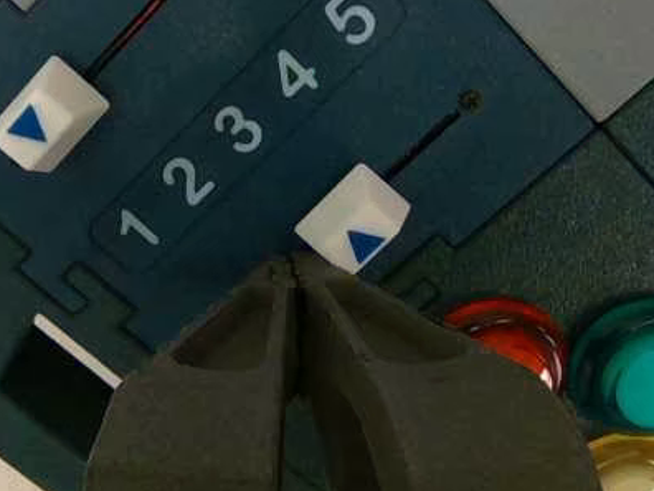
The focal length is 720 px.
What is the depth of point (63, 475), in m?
0.167
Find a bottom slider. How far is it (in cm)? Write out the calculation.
Pixel: (352, 220)
Opposite edges: (320, 255), (390, 187)
Apparent span = sqrt((390 - 320)^2 + (255 - 187)^2) = 98 px
Real span: about 1.9 cm
Distance = focal length * real span / apparent span = 720 * 1.9 / 98 = 14.0 cm
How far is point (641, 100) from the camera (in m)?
0.137
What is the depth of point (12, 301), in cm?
15.3
